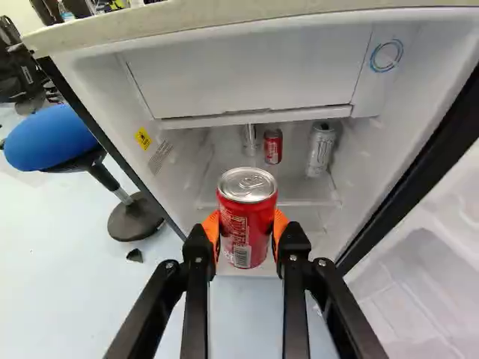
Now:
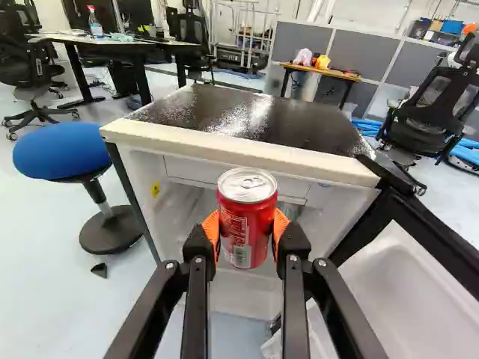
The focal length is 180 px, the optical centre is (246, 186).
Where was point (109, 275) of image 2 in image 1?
[145, 259]
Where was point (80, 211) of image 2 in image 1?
[104, 205]
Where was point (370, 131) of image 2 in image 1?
hidden
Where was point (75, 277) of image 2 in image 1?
[113, 267]
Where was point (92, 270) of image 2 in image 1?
[127, 257]
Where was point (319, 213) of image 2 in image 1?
[374, 123]
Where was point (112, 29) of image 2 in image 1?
[83, 13]
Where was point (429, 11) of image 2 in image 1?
out of view
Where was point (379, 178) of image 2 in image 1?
out of view
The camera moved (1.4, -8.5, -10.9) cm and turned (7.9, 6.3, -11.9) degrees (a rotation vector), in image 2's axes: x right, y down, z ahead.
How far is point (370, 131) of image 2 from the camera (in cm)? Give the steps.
Match in image 1: hidden, so can't triangulate
Estimated depth ≈ 253.3 cm
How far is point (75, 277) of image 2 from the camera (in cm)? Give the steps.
Match in image 1: (113, 267)
Lens distortion: too large to triangulate
Estimated depth ≈ 80.1 cm
